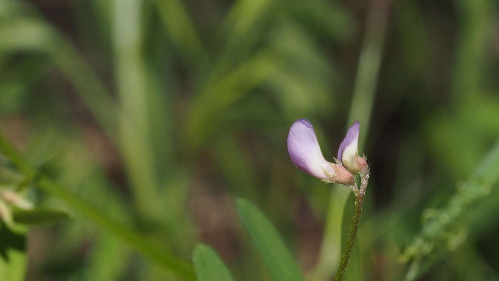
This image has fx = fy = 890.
[request] Which of the slender green stem at (x=341, y=264) and the narrow green leaflet at (x=39, y=216) is at the front, depth-wise? Answer in JSON.
[reply] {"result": "slender green stem"}
[request] If you measured from the camera, would the purple vetch flower at (x=313, y=155) or the point at (x=431, y=236) be closer? Answer in JSON.
[reply] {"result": "purple vetch flower at (x=313, y=155)"}
[request] What's the range from the camera to the point at (x=432, y=240)? [centimetres] Answer in JSON.
[reply] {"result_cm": 17}
[request] How far away from the viewer does the point at (x=445, y=223) sit? [centimetres] Answer in JSON.
[reply] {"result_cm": 17}
[request] From where this photo was taken, how far away is the point at (x=204, y=265)? [centimetres] Answer in JSON.
[reply] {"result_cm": 14}
